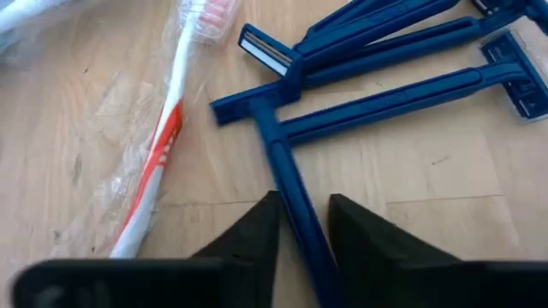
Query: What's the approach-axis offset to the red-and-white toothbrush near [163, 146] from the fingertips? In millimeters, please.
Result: That'd be 5 millimeters.
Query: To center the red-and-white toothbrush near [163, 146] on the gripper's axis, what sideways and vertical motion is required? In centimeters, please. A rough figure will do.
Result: Shift 5 centimeters left and 2 centimeters up.
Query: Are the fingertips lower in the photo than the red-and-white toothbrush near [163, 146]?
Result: Yes.
